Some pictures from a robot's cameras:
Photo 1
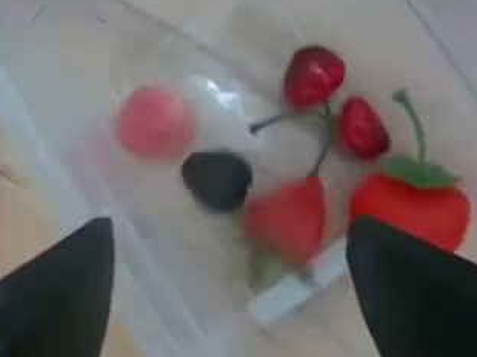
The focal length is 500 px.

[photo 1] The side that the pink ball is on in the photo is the left.
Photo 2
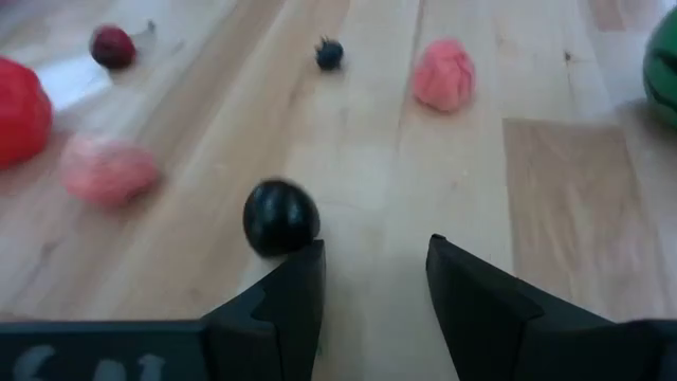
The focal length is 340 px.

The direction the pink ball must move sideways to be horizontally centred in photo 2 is left.
